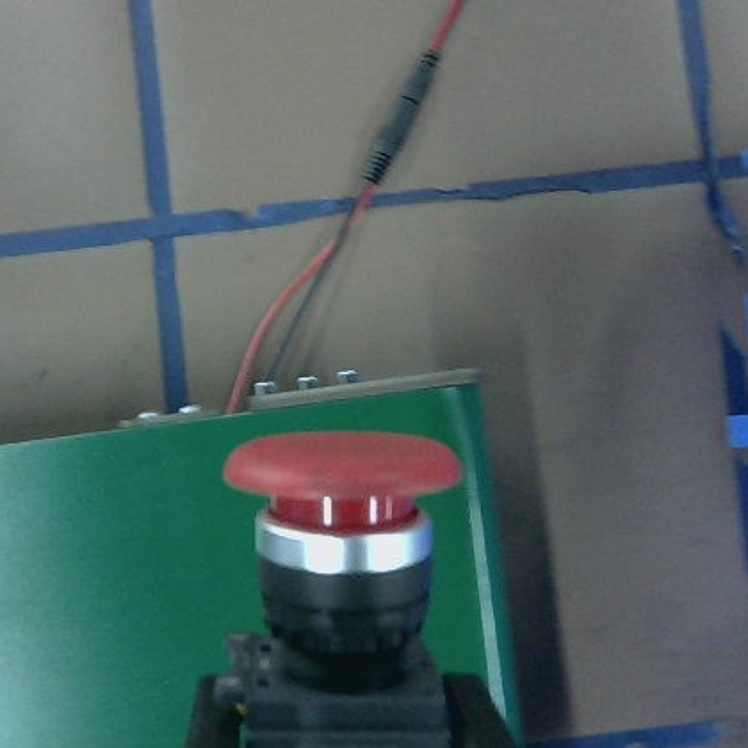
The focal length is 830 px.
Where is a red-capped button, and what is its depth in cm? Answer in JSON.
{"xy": [332, 479], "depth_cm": 13.9}
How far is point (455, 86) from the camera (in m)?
0.35
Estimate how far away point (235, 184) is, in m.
0.35
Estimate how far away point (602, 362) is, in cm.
35.1
